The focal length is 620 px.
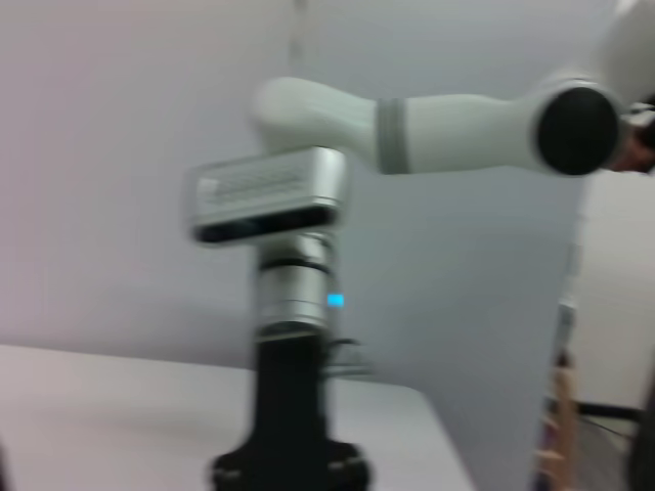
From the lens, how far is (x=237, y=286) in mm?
811

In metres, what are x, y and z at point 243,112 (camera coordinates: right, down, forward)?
(-0.094, -0.168, 0.761)

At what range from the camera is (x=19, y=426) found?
0.608 meters

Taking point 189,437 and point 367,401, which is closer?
point 189,437

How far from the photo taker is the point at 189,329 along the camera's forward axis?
0.817m

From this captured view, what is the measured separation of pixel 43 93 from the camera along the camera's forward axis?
731 mm

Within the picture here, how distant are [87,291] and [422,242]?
17.06 inches

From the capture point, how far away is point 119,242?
78.2 centimetres

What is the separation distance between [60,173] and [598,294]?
6.157 feet

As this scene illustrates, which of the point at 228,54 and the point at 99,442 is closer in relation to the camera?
the point at 99,442

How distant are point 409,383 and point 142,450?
0.398 metres

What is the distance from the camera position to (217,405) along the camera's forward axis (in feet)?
2.311

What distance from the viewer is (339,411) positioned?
2.399 ft

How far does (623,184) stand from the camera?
6.683ft

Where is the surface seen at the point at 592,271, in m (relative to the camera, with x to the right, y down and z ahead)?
(0.909, 0.073, 2.107)

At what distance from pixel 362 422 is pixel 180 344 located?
266mm

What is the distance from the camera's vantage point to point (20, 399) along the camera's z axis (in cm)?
66.1

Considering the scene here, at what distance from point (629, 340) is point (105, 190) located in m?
1.991

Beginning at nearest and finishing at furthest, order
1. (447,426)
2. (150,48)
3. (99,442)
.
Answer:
(99,442), (150,48), (447,426)

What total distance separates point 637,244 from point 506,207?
151.9 cm

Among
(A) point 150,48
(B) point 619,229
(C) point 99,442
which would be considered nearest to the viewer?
(C) point 99,442

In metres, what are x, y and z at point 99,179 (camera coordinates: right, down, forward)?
(-0.268, -0.085, 0.761)
